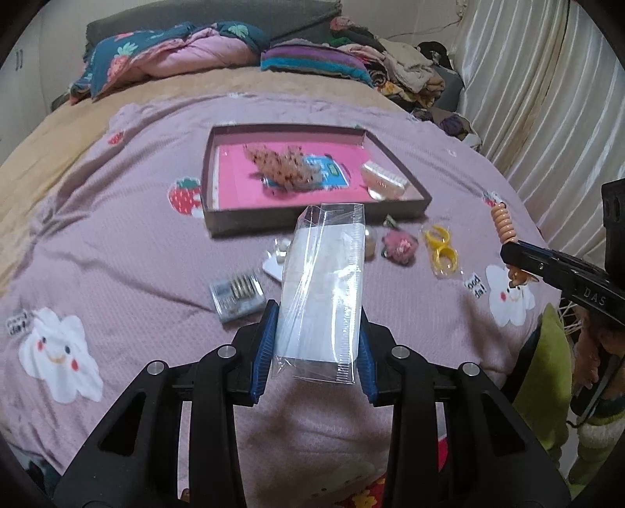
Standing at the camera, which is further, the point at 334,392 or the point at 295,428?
the point at 334,392

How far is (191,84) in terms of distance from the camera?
69.3 centimetres

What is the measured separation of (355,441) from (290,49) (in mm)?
1401

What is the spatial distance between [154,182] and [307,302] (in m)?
0.30

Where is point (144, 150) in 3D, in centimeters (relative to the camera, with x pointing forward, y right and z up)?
(30.9, -28.2, 16.7)

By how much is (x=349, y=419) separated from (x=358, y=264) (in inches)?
5.37

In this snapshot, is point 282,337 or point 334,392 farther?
point 334,392

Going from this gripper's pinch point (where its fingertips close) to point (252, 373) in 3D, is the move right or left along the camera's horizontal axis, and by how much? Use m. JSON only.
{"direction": "left", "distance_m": 0.019}

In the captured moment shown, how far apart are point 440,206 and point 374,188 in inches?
5.17

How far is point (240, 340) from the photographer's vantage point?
0.284 feet

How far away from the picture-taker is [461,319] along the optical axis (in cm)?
23.2

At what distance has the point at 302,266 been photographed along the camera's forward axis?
113mm

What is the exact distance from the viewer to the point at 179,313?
18.3cm

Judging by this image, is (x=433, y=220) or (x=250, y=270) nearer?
(x=250, y=270)

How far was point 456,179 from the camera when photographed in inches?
17.81

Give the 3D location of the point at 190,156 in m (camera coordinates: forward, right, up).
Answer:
(0.330, -0.195, 0.148)

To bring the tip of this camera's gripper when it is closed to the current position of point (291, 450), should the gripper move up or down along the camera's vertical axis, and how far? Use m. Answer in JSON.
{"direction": "down", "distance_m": 0.119}

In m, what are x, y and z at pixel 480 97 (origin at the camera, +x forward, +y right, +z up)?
(1.265, 1.333, 1.197)

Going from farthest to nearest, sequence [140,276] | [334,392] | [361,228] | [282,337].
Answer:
[140,276], [334,392], [361,228], [282,337]

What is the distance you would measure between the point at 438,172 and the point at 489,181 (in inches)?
8.10

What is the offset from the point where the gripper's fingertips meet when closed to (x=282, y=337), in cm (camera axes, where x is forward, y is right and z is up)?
(-3.1, -1.3, -0.4)

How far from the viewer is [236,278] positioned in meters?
0.20

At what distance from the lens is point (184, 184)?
29.0cm

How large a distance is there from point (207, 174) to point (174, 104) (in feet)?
1.22

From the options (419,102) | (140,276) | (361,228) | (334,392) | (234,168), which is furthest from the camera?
(419,102)

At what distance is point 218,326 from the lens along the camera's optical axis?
7.34 inches

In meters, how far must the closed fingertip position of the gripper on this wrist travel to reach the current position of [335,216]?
0.05
